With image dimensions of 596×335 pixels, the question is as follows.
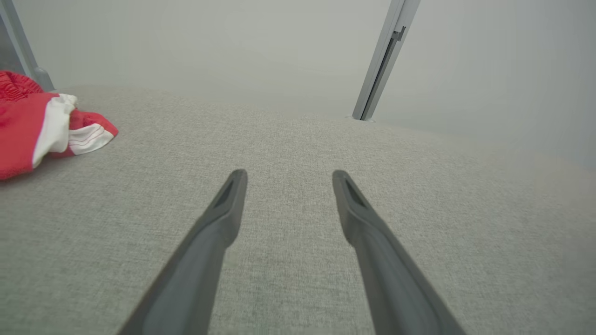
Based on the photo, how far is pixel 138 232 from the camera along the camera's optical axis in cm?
16.6

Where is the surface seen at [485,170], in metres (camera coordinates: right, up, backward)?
(0.265, -0.018, -0.319)

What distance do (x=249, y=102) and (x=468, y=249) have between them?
2.060 feet

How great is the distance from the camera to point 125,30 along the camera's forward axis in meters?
0.574

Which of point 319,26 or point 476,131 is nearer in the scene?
point 319,26

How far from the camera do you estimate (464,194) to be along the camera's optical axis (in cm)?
26.3

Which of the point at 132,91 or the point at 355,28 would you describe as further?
the point at 355,28

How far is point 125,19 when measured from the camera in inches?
22.01

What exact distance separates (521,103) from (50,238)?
1.020m

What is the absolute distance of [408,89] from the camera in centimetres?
66.7

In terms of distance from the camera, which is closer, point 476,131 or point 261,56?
point 261,56

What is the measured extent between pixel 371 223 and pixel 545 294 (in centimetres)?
23.1

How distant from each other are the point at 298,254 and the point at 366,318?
61 millimetres

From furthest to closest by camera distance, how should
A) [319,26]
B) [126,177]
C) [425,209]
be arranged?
[319,26]
[425,209]
[126,177]

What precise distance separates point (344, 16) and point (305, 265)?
589mm

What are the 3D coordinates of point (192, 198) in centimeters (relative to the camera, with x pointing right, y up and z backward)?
(-9.4, -3.6, -19.8)

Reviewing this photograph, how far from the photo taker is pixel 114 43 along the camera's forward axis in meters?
0.596

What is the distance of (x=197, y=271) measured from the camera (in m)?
0.063

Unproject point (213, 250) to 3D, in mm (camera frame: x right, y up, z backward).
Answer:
(-27, -29, -70)

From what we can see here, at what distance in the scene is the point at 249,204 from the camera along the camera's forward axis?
202mm

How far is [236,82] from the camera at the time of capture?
654 mm

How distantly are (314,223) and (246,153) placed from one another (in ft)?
0.379

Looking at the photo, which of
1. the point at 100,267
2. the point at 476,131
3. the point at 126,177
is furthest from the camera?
the point at 476,131
